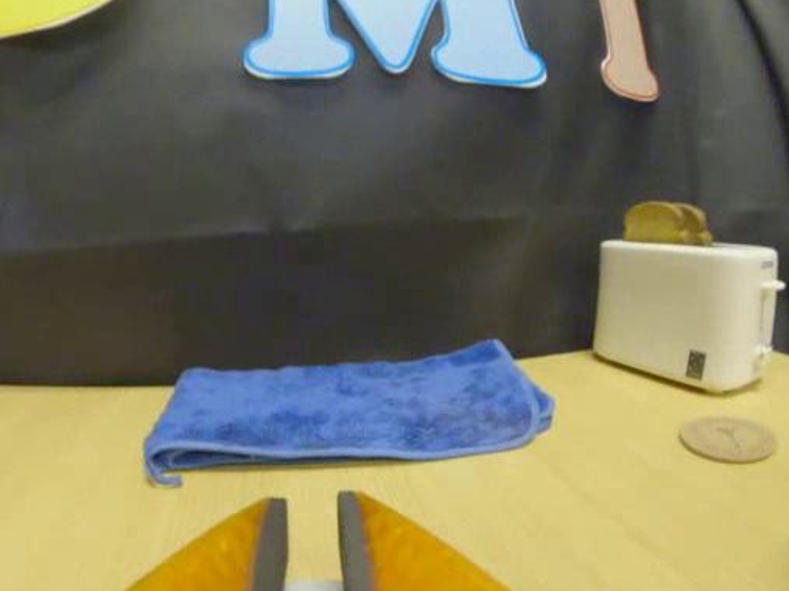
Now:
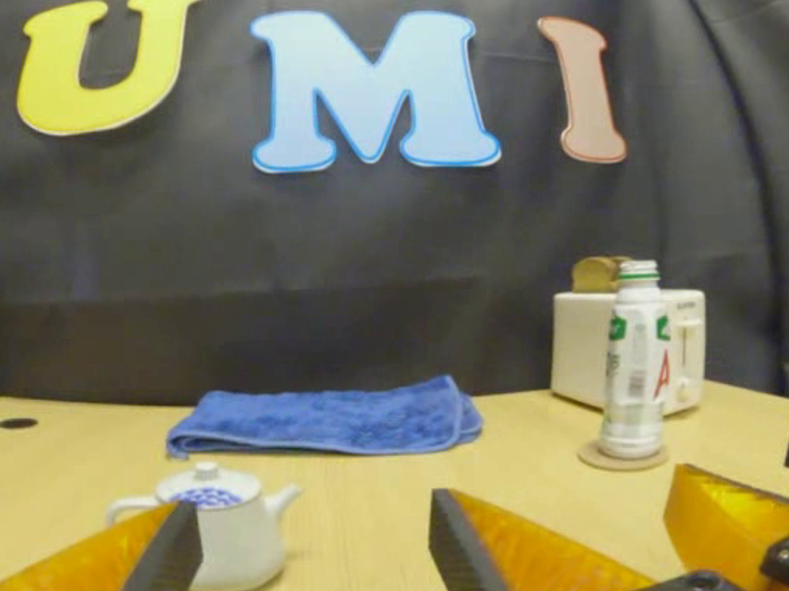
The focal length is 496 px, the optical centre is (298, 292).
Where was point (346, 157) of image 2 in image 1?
[365, 64]
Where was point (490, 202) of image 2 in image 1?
[532, 131]
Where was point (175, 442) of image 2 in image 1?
[157, 458]
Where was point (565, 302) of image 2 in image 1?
[615, 251]
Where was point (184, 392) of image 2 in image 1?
[149, 368]
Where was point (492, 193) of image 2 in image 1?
[533, 120]
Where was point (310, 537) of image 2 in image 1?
out of view
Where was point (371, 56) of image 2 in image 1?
out of view
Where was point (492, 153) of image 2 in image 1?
[537, 73]
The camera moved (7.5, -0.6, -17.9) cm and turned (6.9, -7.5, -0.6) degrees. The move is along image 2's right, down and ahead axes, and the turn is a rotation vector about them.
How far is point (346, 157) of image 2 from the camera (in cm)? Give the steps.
Match in image 1: (365, 64)
Lens distortion: too large to triangulate
Depth by eye ≈ 71.5 cm
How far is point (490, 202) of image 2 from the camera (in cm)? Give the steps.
Match in image 1: (532, 131)
Lens distortion: too large to triangulate
Depth by eye ≈ 72.0 cm
